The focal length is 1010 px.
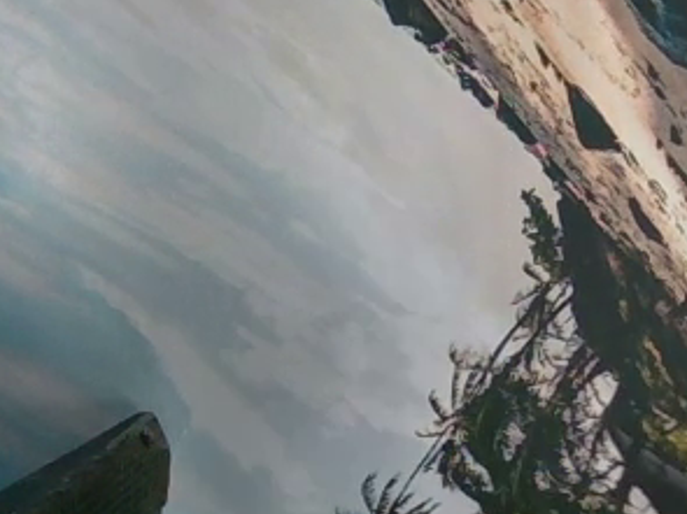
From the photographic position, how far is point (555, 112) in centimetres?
20.1

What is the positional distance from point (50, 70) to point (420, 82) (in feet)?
0.216

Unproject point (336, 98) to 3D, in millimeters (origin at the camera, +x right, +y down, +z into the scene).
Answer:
(-1, -26, 167)

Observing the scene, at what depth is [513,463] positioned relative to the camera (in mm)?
211

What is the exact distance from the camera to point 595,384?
22.4 cm

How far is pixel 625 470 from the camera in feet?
0.781

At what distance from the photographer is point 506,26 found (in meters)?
0.189

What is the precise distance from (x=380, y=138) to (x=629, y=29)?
0.072 metres

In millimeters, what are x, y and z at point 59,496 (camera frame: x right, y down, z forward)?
(-31, 26, 112)

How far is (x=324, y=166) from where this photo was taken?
16.8 cm

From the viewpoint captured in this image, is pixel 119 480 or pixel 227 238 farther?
pixel 227 238

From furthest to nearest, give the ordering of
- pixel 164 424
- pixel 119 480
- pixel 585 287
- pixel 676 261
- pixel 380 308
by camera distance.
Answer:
pixel 676 261
pixel 585 287
pixel 380 308
pixel 164 424
pixel 119 480

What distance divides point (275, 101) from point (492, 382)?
77 mm

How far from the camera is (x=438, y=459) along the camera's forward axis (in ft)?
0.643

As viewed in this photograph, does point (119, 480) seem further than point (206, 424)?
No

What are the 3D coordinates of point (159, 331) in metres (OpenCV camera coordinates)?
(-0.027, 0.011, 0.154)

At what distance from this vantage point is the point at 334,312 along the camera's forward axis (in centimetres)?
17.4

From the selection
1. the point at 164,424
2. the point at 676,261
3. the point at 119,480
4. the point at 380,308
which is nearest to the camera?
the point at 119,480

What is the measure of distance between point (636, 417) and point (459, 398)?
6.4cm

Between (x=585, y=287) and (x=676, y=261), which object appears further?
(x=676, y=261)

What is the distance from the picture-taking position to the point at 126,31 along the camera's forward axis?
144mm
